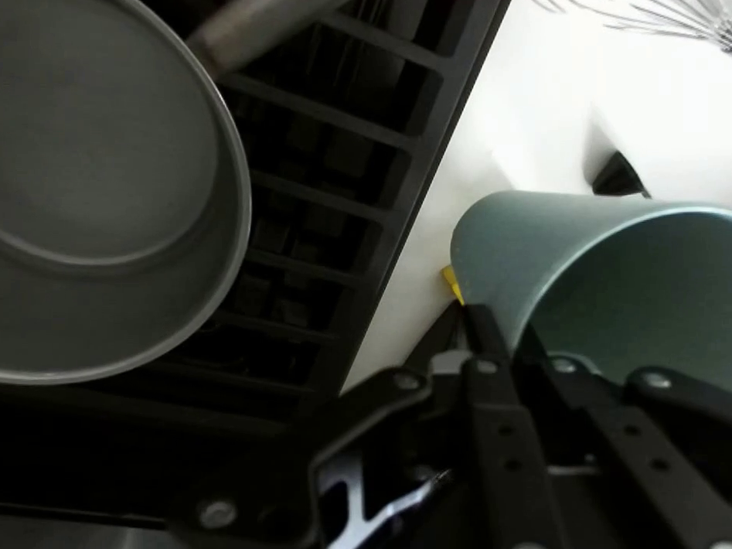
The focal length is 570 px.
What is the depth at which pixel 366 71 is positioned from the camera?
36.7cm

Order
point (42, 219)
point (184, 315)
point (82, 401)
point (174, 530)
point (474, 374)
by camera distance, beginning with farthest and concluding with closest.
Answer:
point (82, 401) > point (42, 219) > point (184, 315) > point (474, 374) > point (174, 530)

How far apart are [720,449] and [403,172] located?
285 millimetres

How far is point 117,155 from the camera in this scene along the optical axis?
1.077 feet

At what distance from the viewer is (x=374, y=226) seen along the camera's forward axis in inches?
15.05

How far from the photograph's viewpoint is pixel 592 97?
39.4cm

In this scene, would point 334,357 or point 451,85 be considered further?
point 334,357

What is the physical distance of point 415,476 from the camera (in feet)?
0.402

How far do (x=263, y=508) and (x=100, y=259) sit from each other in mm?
307

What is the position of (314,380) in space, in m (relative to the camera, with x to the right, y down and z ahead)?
(-0.039, 0.082, 0.438)

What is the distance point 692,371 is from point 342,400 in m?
0.131

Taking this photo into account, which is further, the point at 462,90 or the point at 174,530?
the point at 462,90

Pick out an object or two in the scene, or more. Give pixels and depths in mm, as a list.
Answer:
- cup [680,297]: 190 mm

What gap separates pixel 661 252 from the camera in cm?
19.5

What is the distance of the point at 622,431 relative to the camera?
9.5 cm

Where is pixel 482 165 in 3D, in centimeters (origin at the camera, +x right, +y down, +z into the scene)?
(8.5, -7.9, 40.7)

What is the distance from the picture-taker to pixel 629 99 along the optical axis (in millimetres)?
398

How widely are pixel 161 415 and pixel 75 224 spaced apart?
5.97 inches
